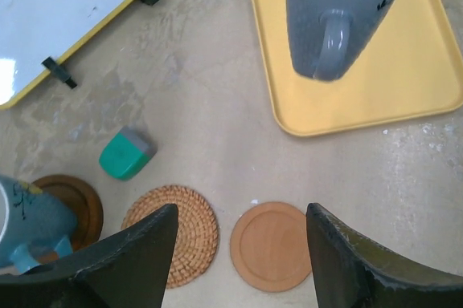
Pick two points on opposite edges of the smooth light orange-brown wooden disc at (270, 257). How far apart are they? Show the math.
True span ≈ 8.9 cm
Endpoints: (264, 203), (274, 291)
Span in the image = √((274 − 264)² + (291 − 203)²) = 89 px
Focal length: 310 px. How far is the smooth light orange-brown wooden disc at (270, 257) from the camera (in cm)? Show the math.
Depth = focal length × true span ÷ span in the image = 310 × 8.9 ÷ 89 = 31.0 cm
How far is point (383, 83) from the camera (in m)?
0.360
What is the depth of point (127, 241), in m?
0.097
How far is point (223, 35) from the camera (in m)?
0.395
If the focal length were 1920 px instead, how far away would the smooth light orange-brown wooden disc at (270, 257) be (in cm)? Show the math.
Depth = focal length × true span ÷ span in the image = 1920 × 8.9 ÷ 89 = 192.0 cm
